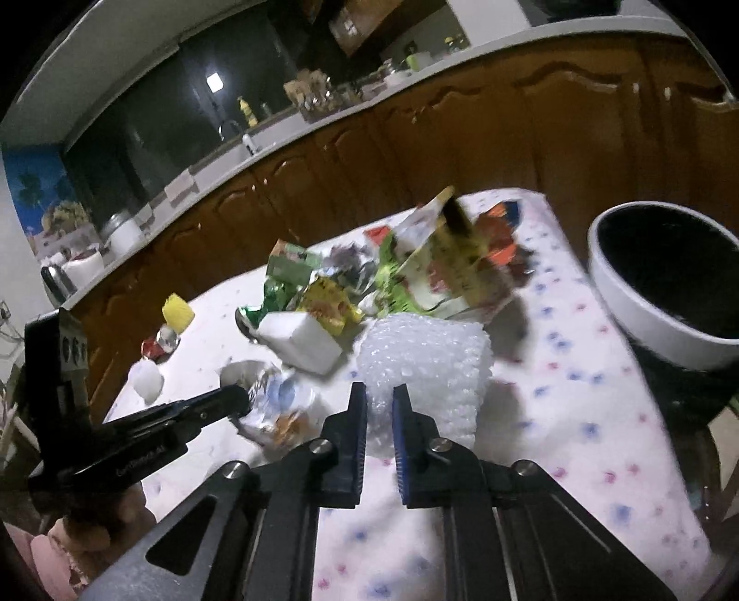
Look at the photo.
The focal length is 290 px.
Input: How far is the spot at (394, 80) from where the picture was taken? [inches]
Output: 46.5in
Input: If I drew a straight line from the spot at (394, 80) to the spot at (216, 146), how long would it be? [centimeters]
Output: 130.8cm
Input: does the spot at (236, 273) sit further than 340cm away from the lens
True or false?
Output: False
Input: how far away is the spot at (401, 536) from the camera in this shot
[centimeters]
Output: 11.9cm
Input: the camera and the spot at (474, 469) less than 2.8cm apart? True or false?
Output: False
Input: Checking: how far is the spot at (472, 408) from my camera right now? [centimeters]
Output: 12.3cm
